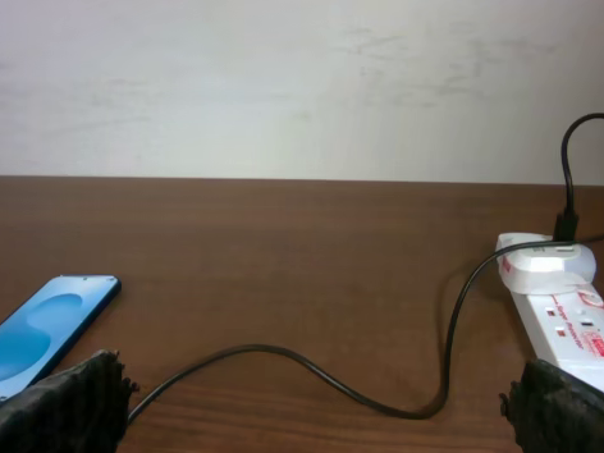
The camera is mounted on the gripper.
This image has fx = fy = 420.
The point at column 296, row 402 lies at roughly 29.0 cm from the camera.
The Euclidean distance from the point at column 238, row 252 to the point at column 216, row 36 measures 29.9 cm.
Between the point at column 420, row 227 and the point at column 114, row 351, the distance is 34.6 cm.
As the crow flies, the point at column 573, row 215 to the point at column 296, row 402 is 26.3 cm.
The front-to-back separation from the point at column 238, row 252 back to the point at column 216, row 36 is 9.0 cm.
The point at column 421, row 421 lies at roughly 27.1 cm from the camera.
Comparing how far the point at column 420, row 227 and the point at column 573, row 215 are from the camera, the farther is the point at column 420, row 227.
